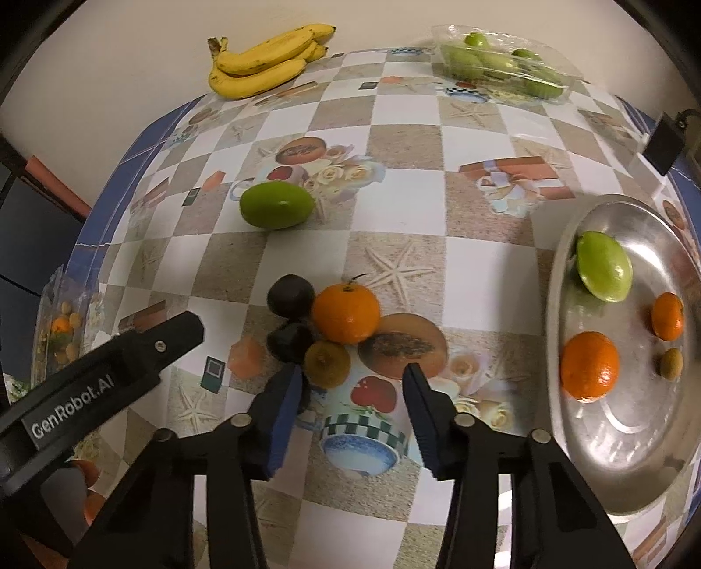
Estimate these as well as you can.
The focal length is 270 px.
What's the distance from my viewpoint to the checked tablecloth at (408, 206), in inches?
7.2in
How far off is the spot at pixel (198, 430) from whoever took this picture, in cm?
16.5cm
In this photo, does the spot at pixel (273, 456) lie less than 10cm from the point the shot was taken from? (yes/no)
yes
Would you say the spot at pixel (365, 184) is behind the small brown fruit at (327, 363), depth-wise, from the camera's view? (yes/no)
yes
